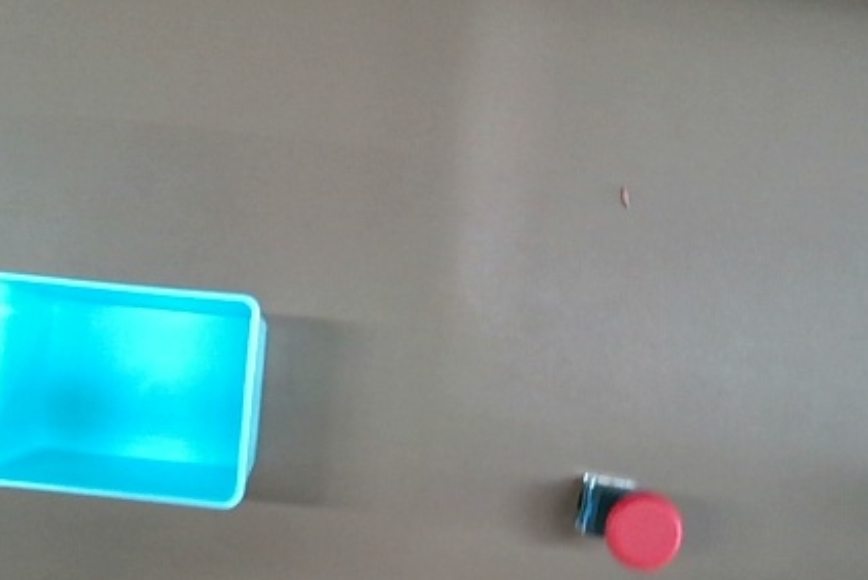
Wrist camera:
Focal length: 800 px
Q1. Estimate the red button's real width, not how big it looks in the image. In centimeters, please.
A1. 3.9 cm

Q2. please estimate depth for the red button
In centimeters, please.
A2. 40.8 cm

